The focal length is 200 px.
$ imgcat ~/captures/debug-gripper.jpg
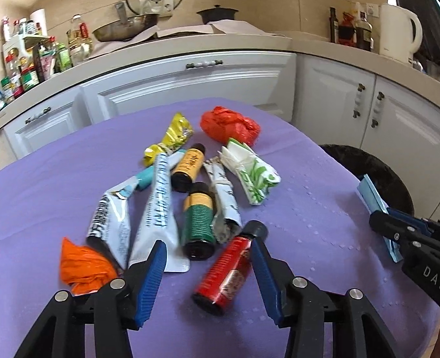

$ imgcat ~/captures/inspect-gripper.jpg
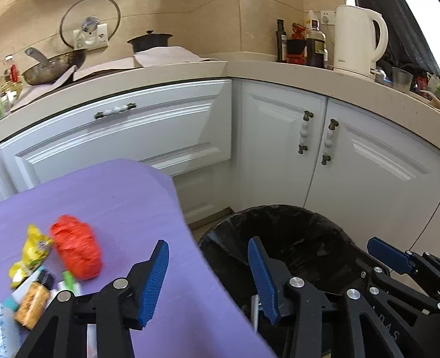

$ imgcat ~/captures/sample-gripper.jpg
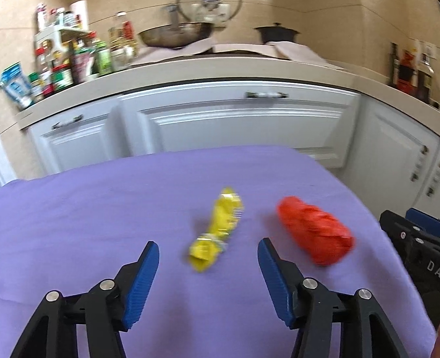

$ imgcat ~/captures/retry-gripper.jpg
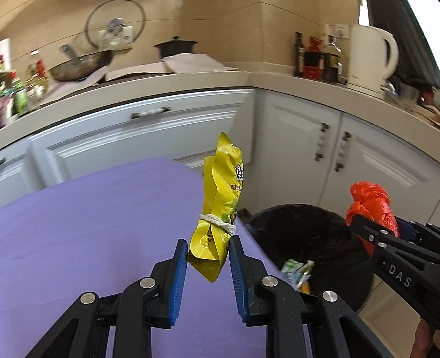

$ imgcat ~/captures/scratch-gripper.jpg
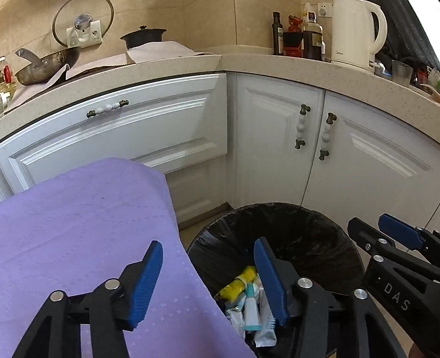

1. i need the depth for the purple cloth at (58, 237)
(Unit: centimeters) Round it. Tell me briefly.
18 cm from the camera.
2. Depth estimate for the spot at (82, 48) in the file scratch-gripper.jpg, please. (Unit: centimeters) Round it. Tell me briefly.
Depth: 68 cm.
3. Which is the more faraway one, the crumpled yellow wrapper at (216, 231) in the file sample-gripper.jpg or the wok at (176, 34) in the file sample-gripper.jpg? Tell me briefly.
The wok, I'd say.
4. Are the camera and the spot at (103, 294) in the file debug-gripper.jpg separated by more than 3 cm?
Yes
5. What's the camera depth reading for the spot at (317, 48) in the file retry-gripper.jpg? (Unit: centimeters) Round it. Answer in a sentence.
I'd estimate 73 cm.
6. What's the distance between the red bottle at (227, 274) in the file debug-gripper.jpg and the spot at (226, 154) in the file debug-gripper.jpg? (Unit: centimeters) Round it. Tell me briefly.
About 13 cm, straight-line.
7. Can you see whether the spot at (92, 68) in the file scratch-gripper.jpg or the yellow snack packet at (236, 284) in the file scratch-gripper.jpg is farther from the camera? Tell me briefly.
The spot at (92, 68) in the file scratch-gripper.jpg.
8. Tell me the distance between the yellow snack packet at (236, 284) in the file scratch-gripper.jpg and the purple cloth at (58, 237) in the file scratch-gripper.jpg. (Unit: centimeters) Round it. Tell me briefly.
27 cm
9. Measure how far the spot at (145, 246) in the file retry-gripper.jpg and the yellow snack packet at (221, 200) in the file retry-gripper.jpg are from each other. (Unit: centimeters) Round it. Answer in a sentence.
It's about 15 cm.
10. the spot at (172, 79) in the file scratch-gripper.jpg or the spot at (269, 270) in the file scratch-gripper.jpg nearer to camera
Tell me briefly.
The spot at (269, 270) in the file scratch-gripper.jpg, it seems.
